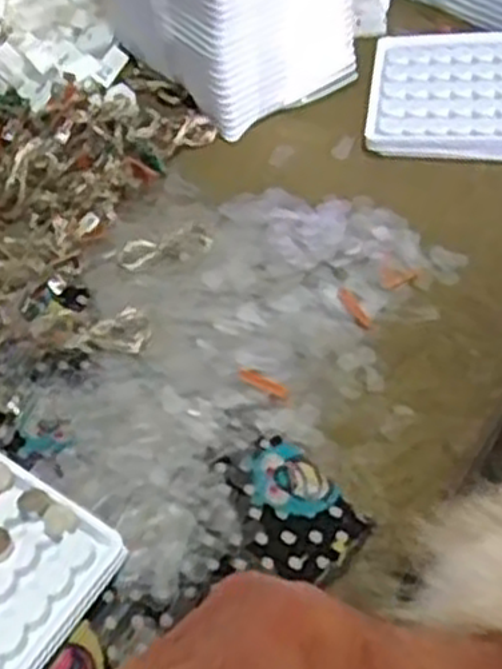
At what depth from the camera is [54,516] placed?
1.141ft

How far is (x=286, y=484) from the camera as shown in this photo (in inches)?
14.48

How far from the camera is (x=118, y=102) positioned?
477 mm

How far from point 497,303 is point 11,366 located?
216mm

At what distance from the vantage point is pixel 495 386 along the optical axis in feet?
1.302

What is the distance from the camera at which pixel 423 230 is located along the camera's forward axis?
45.3 cm

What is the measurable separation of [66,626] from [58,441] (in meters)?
0.077

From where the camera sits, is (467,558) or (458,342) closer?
(467,558)

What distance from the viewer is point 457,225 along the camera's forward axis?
45.7 cm

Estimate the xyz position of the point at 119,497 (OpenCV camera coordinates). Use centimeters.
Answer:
(-5.0, 6.0, 36.3)

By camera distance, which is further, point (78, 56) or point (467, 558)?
point (78, 56)

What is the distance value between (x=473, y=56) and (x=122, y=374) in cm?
27.4

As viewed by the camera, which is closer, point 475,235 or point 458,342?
point 458,342

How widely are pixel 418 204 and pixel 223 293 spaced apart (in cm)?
11.2

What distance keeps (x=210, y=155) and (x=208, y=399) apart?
16.6cm

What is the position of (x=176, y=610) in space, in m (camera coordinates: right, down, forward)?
(-0.026, 0.094, 0.341)

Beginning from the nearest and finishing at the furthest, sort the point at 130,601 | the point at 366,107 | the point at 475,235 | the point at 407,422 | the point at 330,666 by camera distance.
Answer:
the point at 330,666 < the point at 130,601 < the point at 407,422 < the point at 475,235 < the point at 366,107

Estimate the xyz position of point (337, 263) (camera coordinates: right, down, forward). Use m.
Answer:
(0.040, -0.033, 0.440)

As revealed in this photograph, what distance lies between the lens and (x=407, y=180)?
479mm

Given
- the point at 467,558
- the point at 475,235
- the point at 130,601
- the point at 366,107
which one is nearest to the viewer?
the point at 467,558

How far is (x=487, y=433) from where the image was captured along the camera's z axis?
38.4 cm

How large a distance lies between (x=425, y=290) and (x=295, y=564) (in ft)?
0.468

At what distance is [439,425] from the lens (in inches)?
15.15
